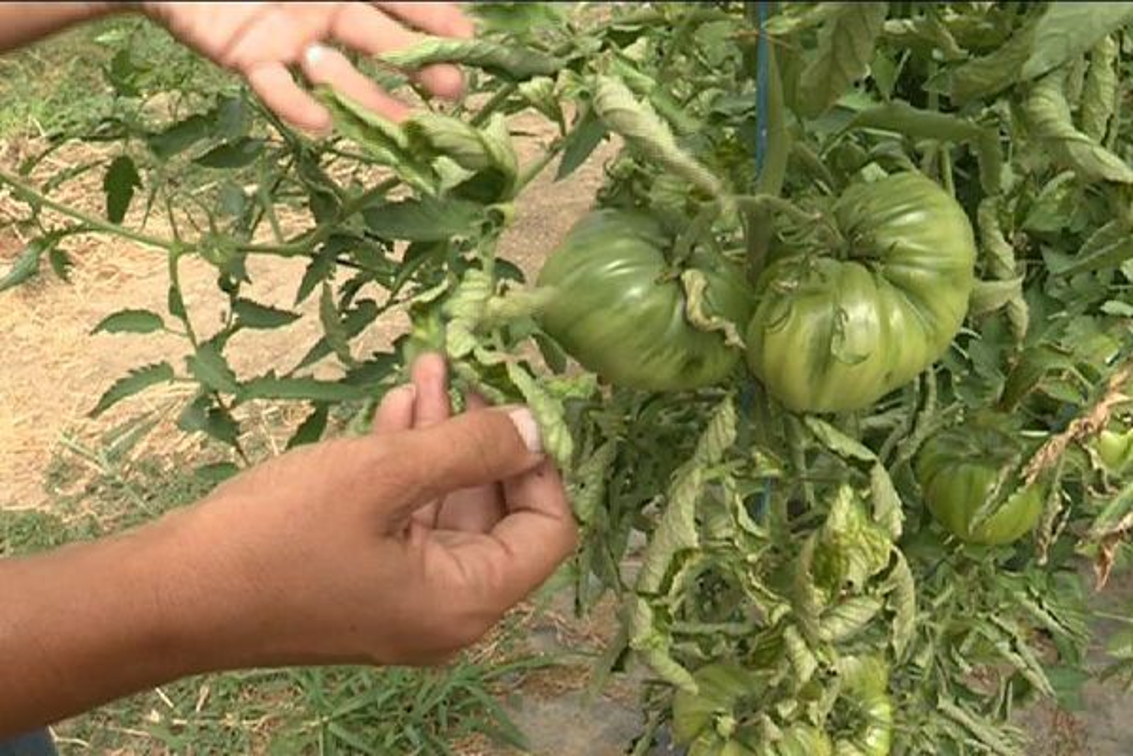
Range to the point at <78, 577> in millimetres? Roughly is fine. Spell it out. eight hundred forty-eight millimetres
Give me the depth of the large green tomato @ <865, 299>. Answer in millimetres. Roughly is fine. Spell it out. eight hundred seventy-three millimetres
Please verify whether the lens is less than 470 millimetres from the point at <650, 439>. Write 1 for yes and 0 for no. 0
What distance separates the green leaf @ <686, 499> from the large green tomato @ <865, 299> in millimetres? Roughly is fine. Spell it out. one hundred six millimetres
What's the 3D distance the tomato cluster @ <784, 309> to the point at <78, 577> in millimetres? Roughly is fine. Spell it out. two hundred eighty-six millimetres
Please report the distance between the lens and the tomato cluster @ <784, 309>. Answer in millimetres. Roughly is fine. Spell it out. eight hundred seventy-seven millimetres
